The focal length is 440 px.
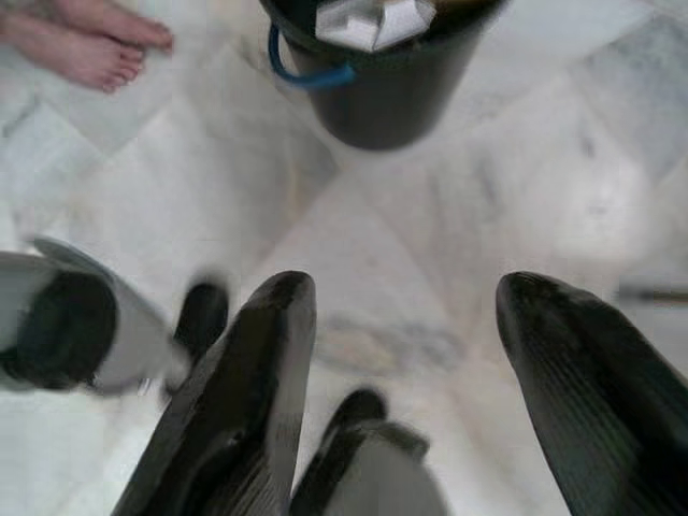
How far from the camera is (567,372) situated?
2.83 inches

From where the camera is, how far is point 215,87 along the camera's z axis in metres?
0.736

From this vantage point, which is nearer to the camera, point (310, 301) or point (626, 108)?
point (310, 301)

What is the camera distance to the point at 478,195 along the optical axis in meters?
0.686

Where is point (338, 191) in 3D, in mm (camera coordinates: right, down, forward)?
(-8, -95, 694)

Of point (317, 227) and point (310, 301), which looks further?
point (317, 227)

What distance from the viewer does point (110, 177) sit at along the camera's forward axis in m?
0.723

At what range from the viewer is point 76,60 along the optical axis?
0.711m

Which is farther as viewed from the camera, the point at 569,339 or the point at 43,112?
the point at 43,112

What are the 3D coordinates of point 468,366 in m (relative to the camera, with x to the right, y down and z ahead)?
(0.185, 0.170, 0.646)

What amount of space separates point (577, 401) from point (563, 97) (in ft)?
2.488

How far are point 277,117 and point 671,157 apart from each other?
62.7 centimetres

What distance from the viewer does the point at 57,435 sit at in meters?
0.660

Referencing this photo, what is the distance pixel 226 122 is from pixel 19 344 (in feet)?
1.756

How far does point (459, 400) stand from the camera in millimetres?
641

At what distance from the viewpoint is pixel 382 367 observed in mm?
647

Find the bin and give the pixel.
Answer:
(376,75)

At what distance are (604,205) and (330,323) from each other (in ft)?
1.518
